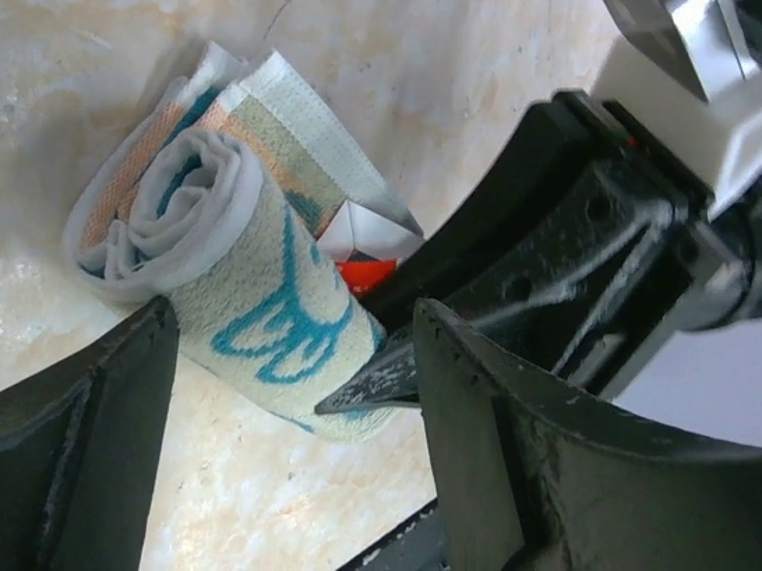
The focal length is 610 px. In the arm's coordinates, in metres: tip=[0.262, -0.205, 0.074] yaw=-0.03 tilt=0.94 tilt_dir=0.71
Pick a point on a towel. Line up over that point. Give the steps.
Towel: pixel (190, 229)
Going straight down, the gripper lands at: (265, 302)
Gap right in the image ≈ -0.016 m
Gap up in the image ≈ 0.021 m
Image right, in the arm's axes = (cos(yaw), sin(yaw)) = (cos(-0.03), sin(-0.03)) = (1.000, -0.030)
Image up, in the arm's axes = (-sin(yaw), cos(yaw)) = (0.030, 1.000)
Move = gap right × image right + gap up × image up = -0.016 × (1.000, -0.030) + 0.021 × (0.030, 1.000) = (-0.015, 0.021) m
New position = tip + move = (0.262, -0.205) + (-0.015, 0.021) = (0.247, -0.184) m
Distance to move = √((-0.015)² + 0.021²) = 0.026 m
Already lined up (within 0.02 m)? 0.026 ≥ 0.02, so no
